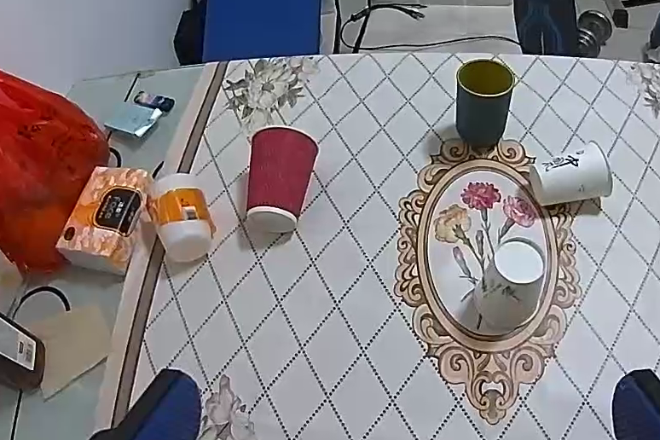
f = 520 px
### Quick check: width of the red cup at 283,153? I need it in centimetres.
7.6 centimetres

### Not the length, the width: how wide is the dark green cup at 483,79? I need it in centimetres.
6.9 centimetres

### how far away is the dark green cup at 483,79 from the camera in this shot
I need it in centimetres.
67.2 centimetres

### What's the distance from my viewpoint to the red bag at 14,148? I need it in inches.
22.2 inches

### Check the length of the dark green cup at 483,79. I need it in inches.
4.7 inches

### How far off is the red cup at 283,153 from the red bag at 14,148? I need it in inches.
15.2 inches

